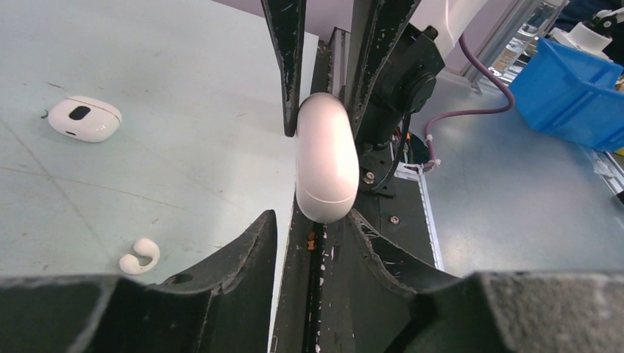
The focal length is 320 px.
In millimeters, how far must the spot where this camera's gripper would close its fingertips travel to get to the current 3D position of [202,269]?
75

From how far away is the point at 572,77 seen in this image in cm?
52.0

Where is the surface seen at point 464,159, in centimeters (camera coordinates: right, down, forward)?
(22.1, -2.6, 46.3)

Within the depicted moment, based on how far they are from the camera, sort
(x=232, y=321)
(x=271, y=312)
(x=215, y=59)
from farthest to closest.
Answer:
(x=215, y=59) → (x=271, y=312) → (x=232, y=321)

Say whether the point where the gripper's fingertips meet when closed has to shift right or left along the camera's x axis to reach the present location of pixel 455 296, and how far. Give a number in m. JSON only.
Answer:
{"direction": "right", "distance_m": 0.019}

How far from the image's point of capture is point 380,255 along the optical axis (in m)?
0.09

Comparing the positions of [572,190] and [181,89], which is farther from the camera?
[572,190]

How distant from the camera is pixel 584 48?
3.289 ft

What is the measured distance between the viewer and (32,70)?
33.2 cm

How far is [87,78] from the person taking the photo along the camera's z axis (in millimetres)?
348

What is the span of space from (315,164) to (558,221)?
464mm

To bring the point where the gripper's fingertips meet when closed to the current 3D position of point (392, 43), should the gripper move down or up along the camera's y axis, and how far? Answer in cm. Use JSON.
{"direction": "up", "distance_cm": 7.1}

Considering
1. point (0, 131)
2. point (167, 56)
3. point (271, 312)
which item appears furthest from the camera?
point (167, 56)

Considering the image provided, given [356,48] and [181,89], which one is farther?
[181,89]

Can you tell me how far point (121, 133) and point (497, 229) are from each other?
17.22 inches

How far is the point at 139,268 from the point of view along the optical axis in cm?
23.3

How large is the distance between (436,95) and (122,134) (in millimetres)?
499

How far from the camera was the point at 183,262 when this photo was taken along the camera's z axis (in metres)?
0.25

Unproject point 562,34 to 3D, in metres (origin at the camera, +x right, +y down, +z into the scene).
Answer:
(0.824, -0.476, 1.040)

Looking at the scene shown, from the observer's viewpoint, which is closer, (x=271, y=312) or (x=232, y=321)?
(x=232, y=321)

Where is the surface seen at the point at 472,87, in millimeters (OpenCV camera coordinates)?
(322, -183, 642)

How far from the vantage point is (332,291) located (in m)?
0.27

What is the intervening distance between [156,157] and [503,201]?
430mm

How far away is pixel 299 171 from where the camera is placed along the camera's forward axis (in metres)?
0.13

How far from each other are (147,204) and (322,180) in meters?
0.21

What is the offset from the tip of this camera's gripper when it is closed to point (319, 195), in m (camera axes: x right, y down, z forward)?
(0.005, -0.011, -0.029)
